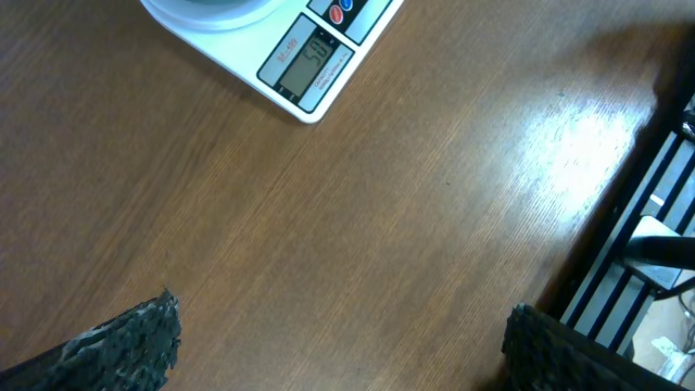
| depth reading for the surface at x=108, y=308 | 287 mm |
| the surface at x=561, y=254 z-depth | 310 mm |
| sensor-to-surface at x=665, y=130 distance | 315 mm |
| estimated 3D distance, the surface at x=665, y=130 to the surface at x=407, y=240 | 254 mm |
